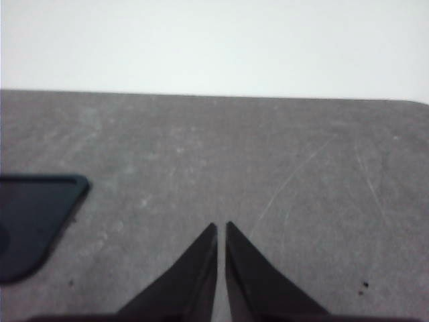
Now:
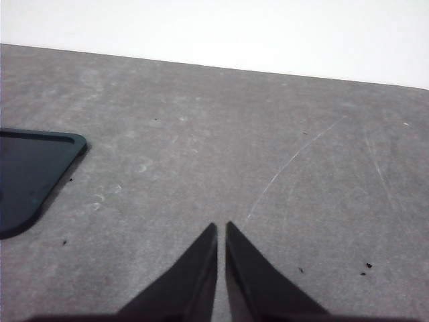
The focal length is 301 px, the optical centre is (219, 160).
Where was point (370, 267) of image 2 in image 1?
[367, 286]
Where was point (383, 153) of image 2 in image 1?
[374, 170]
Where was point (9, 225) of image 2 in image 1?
[18, 270]
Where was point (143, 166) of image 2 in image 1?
[143, 200]
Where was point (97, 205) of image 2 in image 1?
[101, 244]
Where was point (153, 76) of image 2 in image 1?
[149, 110]
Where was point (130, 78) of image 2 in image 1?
[127, 114]
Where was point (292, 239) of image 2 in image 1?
[290, 263]
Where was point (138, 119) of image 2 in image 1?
[136, 154]
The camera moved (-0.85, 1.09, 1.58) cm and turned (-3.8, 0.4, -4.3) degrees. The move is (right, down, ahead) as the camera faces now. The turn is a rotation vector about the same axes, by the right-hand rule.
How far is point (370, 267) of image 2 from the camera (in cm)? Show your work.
In image 1: (367, 286)
Lens distortion: small
Without the rotation = (367, 286) rotated by (3.8, -0.4, 4.3) degrees = (352, 273)
Parallax in x = 352 - 370 = -18 px
Pixels from centre = 352 - 219 = 133 px
Depth = (focal length * move right - pixels from centre * move ahead) / parallax = (301 * (-0.85) - 133 * 1.58) / (-18) = (-255.85 - 210.14) / (-18) = -465.99 / (-18) = 25.9 cm
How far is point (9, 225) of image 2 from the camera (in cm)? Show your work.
In image 1: (18, 270)
Lens distortion: small
Without the rotation = (18, 270) rotated by (3.8, -0.4, 4.3) degrees = (12, 233)
Parallax in y = 233 - 225 = 8 px, too small to triangulate
Depth ≈ 25.0 cm
